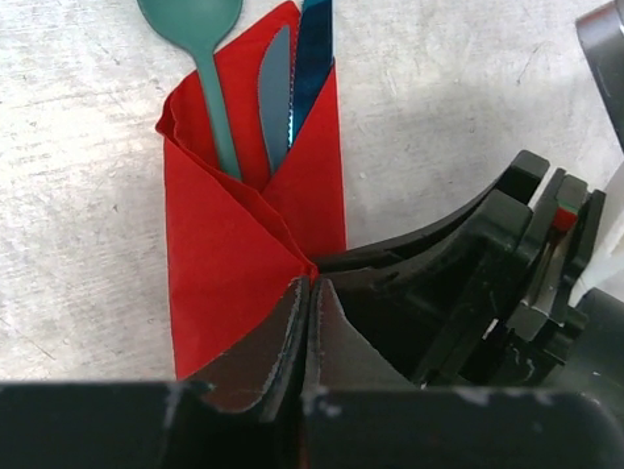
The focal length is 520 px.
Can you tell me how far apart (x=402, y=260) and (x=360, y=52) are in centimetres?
10.6

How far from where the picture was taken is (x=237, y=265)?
18.3 cm

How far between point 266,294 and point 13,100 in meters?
0.124

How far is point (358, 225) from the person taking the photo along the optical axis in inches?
9.62

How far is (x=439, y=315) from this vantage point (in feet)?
0.480

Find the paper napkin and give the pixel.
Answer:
[237, 262]

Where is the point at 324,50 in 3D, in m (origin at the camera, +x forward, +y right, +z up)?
(0.226, 0.006, 0.081)

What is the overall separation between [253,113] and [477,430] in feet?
0.672

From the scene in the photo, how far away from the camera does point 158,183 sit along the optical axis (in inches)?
8.58

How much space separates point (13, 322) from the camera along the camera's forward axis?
0.210m

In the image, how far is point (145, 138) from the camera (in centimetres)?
21.4

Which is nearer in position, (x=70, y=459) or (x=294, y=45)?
(x=70, y=459)

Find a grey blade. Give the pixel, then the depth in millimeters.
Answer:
[274, 84], 222 millimeters

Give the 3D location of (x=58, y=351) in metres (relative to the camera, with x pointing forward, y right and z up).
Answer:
(0.216, -0.104, -0.048)

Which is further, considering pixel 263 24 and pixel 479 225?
pixel 263 24

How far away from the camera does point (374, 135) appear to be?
0.791 feet

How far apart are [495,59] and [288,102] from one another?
0.360 feet

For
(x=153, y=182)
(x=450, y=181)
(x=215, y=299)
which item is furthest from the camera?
(x=450, y=181)

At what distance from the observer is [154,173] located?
21.7 cm
